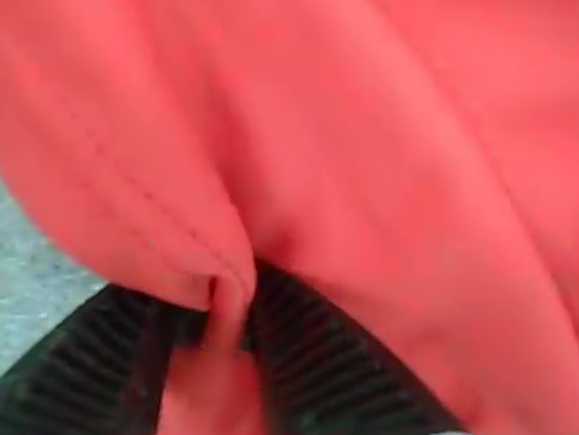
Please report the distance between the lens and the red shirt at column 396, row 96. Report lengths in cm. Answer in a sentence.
The picture puts the red shirt at column 396, row 96 at a depth of 9.7 centimeters.
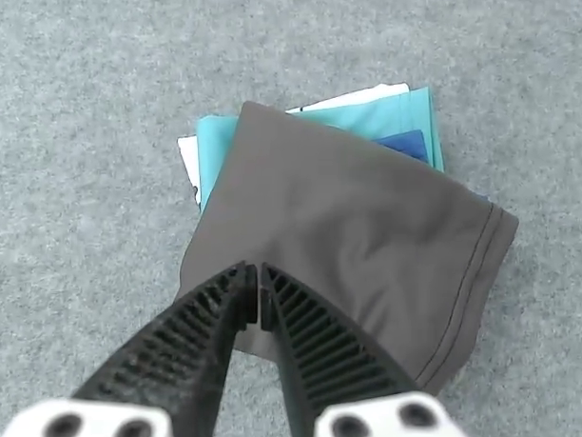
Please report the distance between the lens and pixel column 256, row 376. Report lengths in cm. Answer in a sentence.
The picture puts pixel column 256, row 376 at a depth of 29.7 centimeters.
